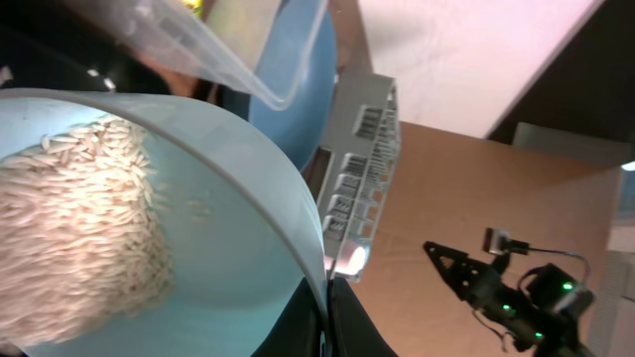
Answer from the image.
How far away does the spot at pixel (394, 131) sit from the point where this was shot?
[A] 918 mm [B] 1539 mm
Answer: [A] 918 mm
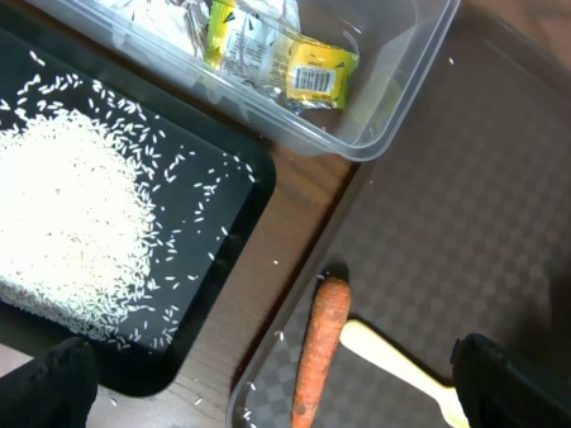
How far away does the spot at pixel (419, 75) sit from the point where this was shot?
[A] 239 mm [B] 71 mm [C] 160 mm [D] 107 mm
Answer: [A] 239 mm
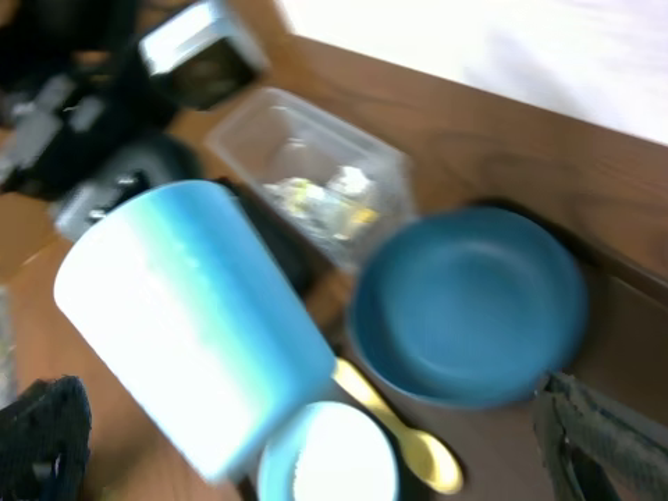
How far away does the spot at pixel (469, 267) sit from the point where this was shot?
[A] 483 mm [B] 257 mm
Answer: [A] 483 mm
